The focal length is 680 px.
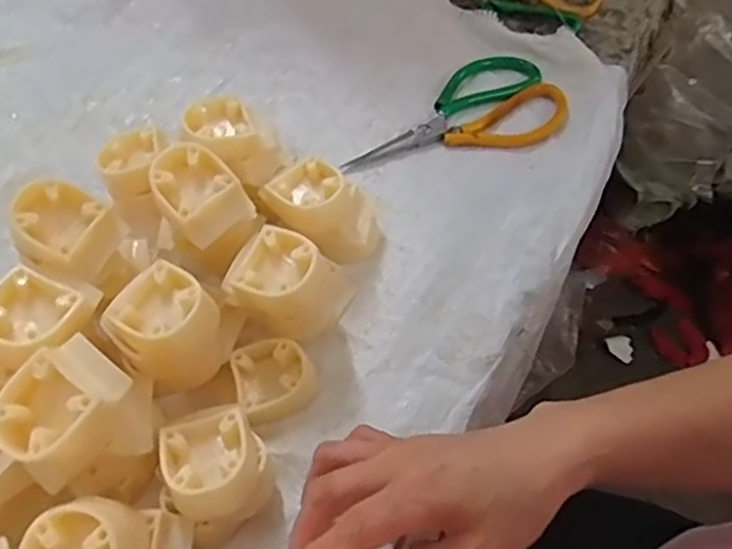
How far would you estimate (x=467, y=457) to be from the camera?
31.0 centimetres

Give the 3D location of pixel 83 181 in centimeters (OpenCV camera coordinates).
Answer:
(-23.6, -7.8, 56.8)

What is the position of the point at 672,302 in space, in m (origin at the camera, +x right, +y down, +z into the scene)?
(0.608, 0.056, 1.348)

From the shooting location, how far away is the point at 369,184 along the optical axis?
0.537m

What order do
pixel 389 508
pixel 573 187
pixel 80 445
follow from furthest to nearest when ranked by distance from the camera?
pixel 573 187 → pixel 80 445 → pixel 389 508

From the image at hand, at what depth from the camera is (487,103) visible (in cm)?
57.3

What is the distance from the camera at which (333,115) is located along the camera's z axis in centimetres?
60.5

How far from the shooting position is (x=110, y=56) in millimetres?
656

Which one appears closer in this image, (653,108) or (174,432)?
(174,432)

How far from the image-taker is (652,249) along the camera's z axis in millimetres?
1307

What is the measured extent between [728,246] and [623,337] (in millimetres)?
267

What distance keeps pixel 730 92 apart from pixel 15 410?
1.076 meters

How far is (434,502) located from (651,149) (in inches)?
38.39

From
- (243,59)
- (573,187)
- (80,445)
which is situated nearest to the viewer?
(80,445)

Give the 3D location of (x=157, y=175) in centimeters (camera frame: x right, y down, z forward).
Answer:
(-12.9, -6.1, 42.0)

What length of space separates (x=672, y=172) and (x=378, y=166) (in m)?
0.746

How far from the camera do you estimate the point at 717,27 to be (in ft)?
3.296

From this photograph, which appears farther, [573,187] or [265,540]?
[573,187]

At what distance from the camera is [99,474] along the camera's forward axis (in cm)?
38.7

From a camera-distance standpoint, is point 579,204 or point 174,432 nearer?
point 174,432

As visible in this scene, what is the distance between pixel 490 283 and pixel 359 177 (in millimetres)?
142

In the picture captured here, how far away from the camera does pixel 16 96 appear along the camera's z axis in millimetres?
621

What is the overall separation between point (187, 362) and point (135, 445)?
0.052 m
